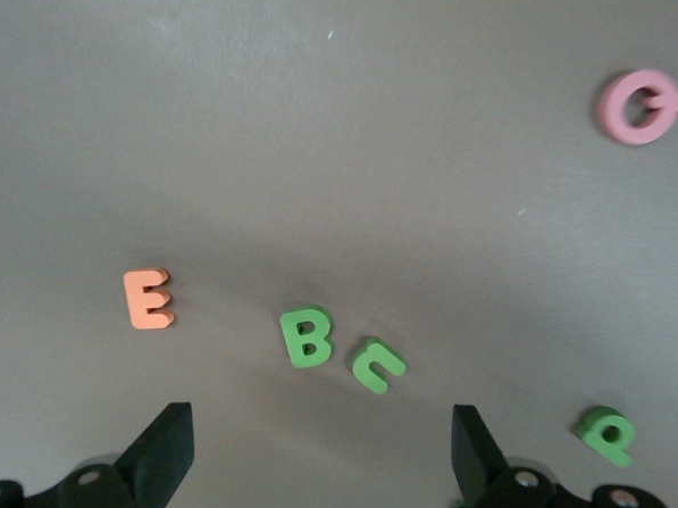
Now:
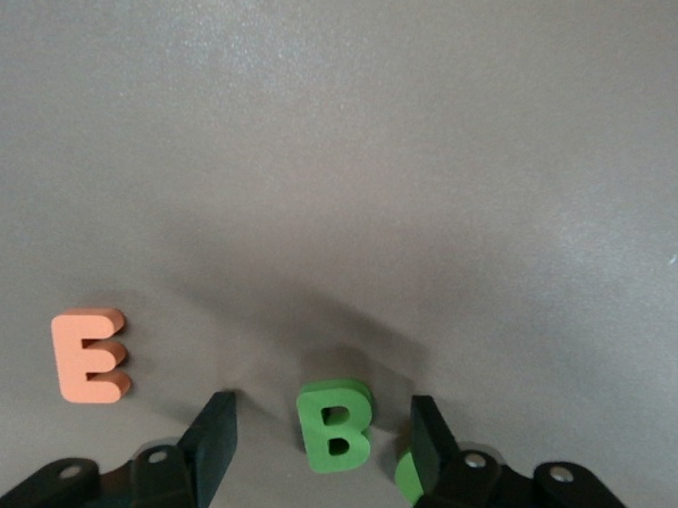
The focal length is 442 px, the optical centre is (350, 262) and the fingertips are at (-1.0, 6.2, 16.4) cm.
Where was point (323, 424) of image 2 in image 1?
[298, 334]
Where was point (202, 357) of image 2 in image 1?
[219, 296]
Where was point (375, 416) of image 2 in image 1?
[333, 328]
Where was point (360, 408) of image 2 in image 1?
[322, 322]
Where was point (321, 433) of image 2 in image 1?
[297, 340]
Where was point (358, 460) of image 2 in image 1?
[323, 358]
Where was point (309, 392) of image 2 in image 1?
[288, 313]
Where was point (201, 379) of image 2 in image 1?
[219, 310]
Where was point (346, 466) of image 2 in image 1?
[316, 362]
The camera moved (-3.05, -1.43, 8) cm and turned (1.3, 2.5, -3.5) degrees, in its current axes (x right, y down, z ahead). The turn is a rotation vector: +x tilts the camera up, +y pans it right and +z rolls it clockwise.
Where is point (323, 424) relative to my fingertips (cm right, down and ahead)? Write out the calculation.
Match in image 1: (298, 334)
Lens distortion: small
Corrected for the turn = (298, 334) rotated by (-1.3, -2.5, 3.5) degrees = (273, 341)
Shift in y = 341 - 424 = -83 px
Pixels from centre = 341 - 262 = 79 px
Depth = (focal length · move down - pixels from centre · move ahead) / shift = (442 · (-1.43) - 79 · 8) / (-83) = (-632.06 - 632) / (-83) = -1264.06 / (-83) = 15.2 cm
Right of the camera = (x - centre x) · depth / focal length = (323 - 350) · 15.2 / 442 = -0.9 cm
Down from the camera = (y - centre y) · depth / focal length = (424 - 262) · 15.2 / 442 = 5.6 cm
From the fingertips = (right, down, depth) - fingertips = (-0.9, 5.6, 15.2) - (-1.0, 6.2, 16.4) = (0.1, -0.6, -1.2) cm
Would closing now pinch that exact spot? yes
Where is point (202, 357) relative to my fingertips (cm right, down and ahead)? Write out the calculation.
Match in image 1: (219, 296)
Lens distortion: small
Corrected for the turn = (219, 296) rotated by (-1.3, -2.5, 3.5) degrees = (195, 298)
Shift in y = 298 - 357 = -59 px
Pixels from centre = 298 - 262 = 36 px
Depth = (focal length · move down - pixels from centre · move ahead) / shift = (442 · (-1.43) - 36 · 8) / (-59) = (-632.06 - 288) / (-59) = -920.06 / (-59) = 15.6 cm
Right of the camera = (x - centre x) · depth / focal length = (202 - 350) · 15.6 / 442 = -5.2 cm
Down from the camera = (y - centre y) · depth / focal length = (357 - 262) · 15.6 / 442 = 3.4 cm
From the fingertips = (right, down, depth) - fingertips = (-5.2, 3.4, 15.6) - (-1.0, 6.2, 16.4) = (-4.2, -2.8, -0.8) cm
Would closing now pinch that exact spot? no
